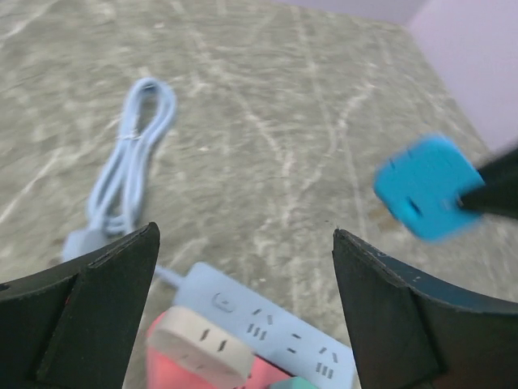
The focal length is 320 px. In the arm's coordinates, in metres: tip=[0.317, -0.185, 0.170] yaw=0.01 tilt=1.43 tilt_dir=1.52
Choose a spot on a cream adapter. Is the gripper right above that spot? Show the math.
Cream adapter: pixel (201, 347)
Going straight down, the gripper lands at: (185, 295)
Gap right in the picture ≈ 0.002 m
Gap up in the picture ≈ -0.043 m
Picture right, in the arm's axes = (cos(yaw), sin(yaw)) = (cos(0.01), sin(0.01)) = (1.000, 0.010)
Picture up, in the arm's axes = (-sin(yaw), cos(yaw)) = (-0.010, 1.000)
Move = gap right · picture right + gap up · picture up = 0.002 · (1.000, 0.010) + (-0.043) · (-0.010, 1.000) = (0.002, -0.043) m
Target = tip + move = (0.317, -0.185) + (0.002, -0.043) = (0.319, -0.228) m
Distance to move = √(0.002² + (-0.043)²) = 0.043 m
Lined up (within 0.02 m)? 0.043 ≥ 0.02, so no
